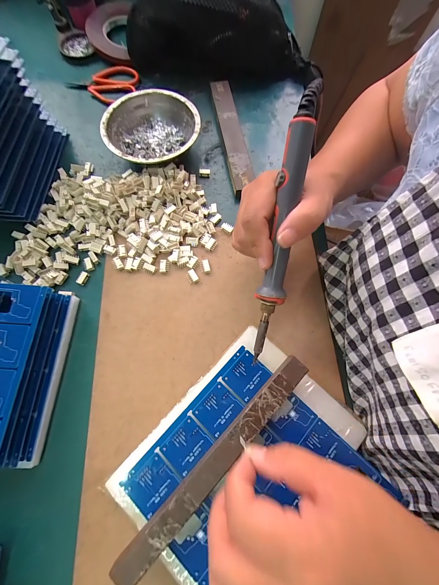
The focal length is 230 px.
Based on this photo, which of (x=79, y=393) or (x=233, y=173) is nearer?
(x=79, y=393)

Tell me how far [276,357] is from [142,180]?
0.892 feet

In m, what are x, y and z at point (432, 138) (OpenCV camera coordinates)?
(0.153, -0.110, 0.167)

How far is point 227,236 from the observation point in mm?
307

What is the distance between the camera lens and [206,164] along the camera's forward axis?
1.121ft

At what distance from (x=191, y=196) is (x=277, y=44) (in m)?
0.281

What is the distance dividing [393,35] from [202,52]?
48.9 cm

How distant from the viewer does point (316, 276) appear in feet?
0.970

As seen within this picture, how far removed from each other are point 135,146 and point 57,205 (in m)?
0.134

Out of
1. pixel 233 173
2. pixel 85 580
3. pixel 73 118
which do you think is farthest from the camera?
pixel 73 118

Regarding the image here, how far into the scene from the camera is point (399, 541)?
11.9 cm

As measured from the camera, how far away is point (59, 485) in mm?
229

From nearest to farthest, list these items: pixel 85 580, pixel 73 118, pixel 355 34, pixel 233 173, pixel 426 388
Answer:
pixel 426 388
pixel 85 580
pixel 233 173
pixel 73 118
pixel 355 34

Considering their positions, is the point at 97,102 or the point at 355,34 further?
the point at 355,34

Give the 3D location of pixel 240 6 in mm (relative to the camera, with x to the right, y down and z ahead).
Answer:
(28, -374, 306)

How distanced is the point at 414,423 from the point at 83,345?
30.8 centimetres

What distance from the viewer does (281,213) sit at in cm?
18.4

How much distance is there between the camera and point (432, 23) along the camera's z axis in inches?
19.84

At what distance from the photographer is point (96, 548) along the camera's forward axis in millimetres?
204

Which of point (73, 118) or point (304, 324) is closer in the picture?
point (304, 324)

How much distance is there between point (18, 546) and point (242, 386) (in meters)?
0.248

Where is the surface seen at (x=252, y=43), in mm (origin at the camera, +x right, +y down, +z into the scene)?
(50, -374, 352)

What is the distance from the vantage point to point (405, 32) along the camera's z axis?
1.695 feet
